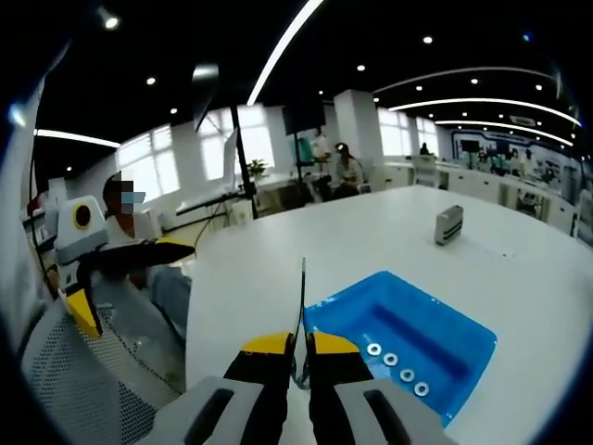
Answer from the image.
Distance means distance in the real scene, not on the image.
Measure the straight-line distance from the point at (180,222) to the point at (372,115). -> About 16.1ft
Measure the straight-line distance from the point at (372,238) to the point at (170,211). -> About 14.8ft
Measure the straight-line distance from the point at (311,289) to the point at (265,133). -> About 14.7ft
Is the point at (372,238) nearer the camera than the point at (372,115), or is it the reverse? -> The point at (372,238)
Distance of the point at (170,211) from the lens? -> About 12.1ft
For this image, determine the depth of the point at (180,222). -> About 12.6ft
